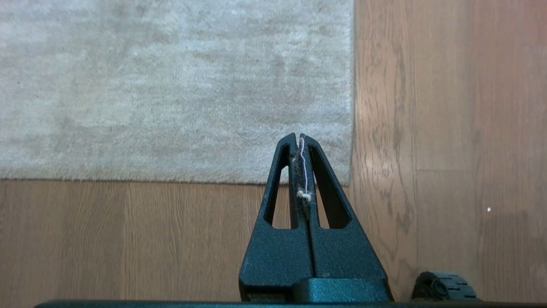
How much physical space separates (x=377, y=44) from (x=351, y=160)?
27.9cm

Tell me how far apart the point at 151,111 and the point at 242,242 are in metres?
0.351

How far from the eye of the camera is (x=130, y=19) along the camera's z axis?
636 mm

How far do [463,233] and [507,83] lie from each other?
36.0 cm

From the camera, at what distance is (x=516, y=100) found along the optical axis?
635mm

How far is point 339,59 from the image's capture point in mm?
631

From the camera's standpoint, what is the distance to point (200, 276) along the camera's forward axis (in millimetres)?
590

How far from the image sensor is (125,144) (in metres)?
0.609

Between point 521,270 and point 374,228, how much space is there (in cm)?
32.7

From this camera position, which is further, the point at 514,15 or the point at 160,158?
the point at 514,15

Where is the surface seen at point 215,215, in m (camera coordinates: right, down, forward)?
(-0.126, 0.124, 0.603)

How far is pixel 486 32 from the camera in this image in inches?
25.60

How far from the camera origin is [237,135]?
61.1 cm

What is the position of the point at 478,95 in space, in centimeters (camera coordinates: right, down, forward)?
(46.9, -14.3, 63.4)

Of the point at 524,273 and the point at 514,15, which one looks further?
the point at 514,15

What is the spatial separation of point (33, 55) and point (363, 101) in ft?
2.464

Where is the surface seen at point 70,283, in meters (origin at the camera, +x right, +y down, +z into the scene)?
(-0.432, 0.267, 0.589)

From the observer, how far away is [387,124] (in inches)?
24.67

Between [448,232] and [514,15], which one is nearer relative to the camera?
[448,232]

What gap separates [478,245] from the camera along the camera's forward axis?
602 millimetres

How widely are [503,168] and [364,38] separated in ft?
1.405
